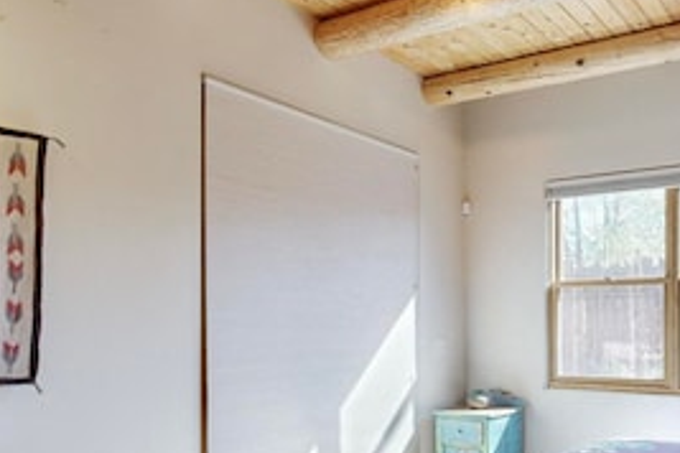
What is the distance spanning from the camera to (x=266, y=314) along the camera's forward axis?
11.3ft

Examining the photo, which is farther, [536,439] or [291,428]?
[536,439]

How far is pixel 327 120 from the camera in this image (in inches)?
156

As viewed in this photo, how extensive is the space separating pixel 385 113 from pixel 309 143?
78cm

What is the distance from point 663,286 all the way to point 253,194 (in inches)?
98.9

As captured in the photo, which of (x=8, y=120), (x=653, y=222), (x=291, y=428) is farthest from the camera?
(x=653, y=222)

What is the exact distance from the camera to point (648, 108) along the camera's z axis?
4.21 meters

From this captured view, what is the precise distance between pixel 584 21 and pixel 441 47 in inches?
33.7

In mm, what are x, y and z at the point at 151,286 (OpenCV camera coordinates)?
(-766, 268, 3019)

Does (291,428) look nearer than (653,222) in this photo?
Yes

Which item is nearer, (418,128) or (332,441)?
(332,441)

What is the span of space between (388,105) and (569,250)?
1507 mm

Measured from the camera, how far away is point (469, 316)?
193 inches

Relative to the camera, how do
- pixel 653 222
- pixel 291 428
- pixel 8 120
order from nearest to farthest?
pixel 8 120 → pixel 291 428 → pixel 653 222

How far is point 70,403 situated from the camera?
2702mm

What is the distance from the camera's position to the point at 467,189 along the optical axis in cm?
500

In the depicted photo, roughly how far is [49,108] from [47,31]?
0.28 metres

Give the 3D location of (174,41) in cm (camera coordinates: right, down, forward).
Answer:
(-69, -77, 326)

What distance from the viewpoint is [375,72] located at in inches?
172

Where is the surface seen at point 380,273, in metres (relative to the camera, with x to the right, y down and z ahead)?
(0.26, 0.30, 4.18)

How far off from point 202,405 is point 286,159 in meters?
1.31

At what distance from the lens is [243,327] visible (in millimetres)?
3331

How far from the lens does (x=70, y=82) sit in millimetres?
2884
